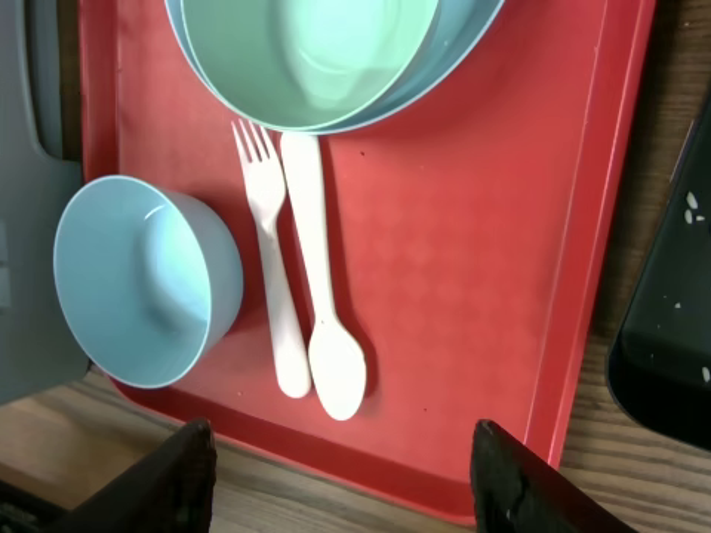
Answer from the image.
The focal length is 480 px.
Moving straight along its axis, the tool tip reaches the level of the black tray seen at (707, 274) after 0.103 meters.
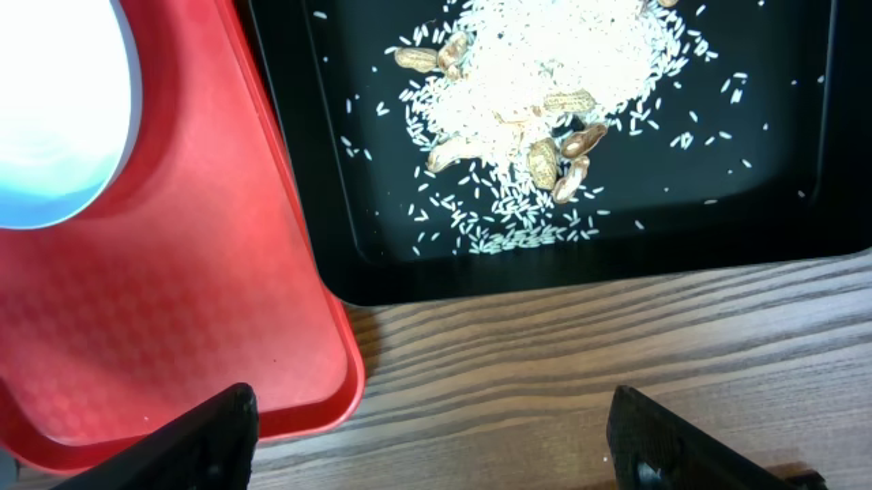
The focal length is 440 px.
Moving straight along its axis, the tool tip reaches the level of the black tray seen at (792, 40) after 0.156 meters.
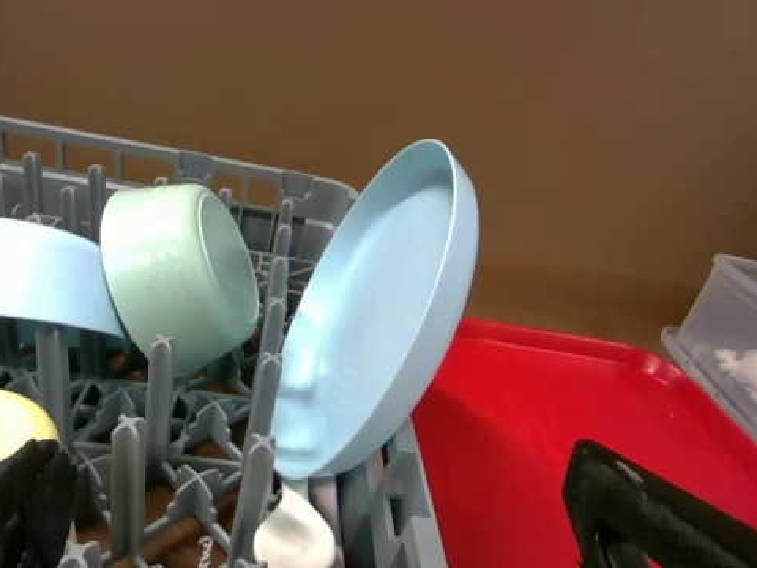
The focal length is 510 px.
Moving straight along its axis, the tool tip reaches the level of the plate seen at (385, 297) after 0.191 meters.
